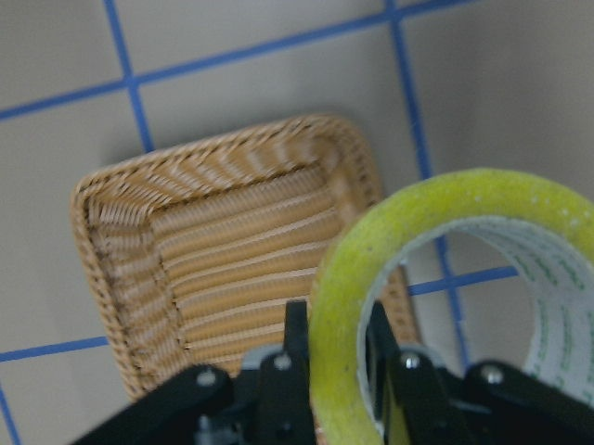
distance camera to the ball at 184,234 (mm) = no ball in this image
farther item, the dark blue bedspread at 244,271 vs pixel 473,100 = no dark blue bedspread in this image
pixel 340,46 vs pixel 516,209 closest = pixel 516,209
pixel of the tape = 339,306
